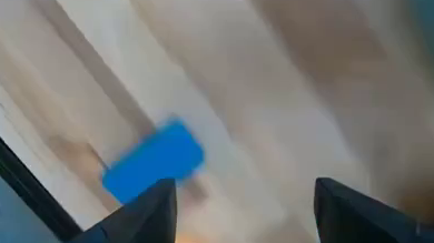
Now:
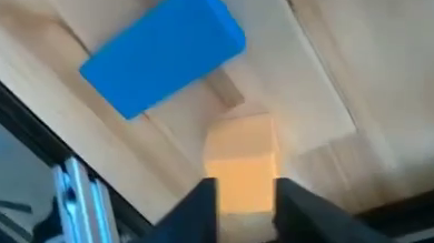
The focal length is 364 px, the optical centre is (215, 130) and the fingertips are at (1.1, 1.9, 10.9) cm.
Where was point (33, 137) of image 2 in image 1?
[59, 224]
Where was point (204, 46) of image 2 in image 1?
[179, 160]
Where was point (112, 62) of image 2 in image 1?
[122, 173]
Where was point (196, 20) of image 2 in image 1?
[174, 146]
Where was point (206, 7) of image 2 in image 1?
[182, 141]
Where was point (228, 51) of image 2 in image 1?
[193, 162]
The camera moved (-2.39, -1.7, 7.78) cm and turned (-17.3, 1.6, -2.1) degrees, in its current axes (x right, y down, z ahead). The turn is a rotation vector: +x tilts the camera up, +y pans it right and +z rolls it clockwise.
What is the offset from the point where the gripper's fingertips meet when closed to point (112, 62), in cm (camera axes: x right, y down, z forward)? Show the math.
In image 1: (122, 173)
Lens distortion: small
With the camera's turn undone = (122, 173) rotated by (17.3, -1.6, 2.1) degrees = (110, 58)
Shift in y = 58 - 62 = -4 px, too small to triangulate
Depth by eye ≈ 14.0 cm
Right of the camera = (x - centre x) × depth / focal length = (112 - 215) × 14.0 / 364 = -4.0 cm
Down from the camera = (y - centre y) × depth / focal length = (62 - 130) × 14.0 / 364 = -2.6 cm
From the fingertips = (right, down, depth) - fingertips = (-4.0, -2.6, 14.0) - (1.1, 1.9, 10.9) = (-5.1, -4.5, 3.1) cm
Would the fingertips close on that exact spot? no
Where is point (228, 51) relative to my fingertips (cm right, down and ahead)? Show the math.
In image 1: (193, 162)
Lens distortion: small
With the camera's turn undone = (193, 162) rotated by (17.3, -1.6, 2.1) degrees = (183, 50)
Shift in x = 183 - 228 = -45 px
Pixels from centre = 183 - 215 = -32 px
Depth = (focal length × move right - pixels from centre × move ahead) / shift = (364 × (-2.39) - (-32) × 7.78) / (-45) = (-869.96 - (-248.96)) / (-45) = -621 / (-45) = 13.8 cm
Right of the camera = (x - centre x) × depth / focal length = (228 - 215) × 13.8 / 364 = 0.5 cm
Down from the camera = (y - centre y) × depth / focal length = (51 - 130) × 13.8 / 364 = -3.0 cm
From the fingertips = (right, down, depth) - fingertips = (0.5, -3.0, 13.8) - (1.1, 1.9, 10.9) = (-0.6, -4.9, 2.9) cm
Would the fingertips close on that exact spot? no
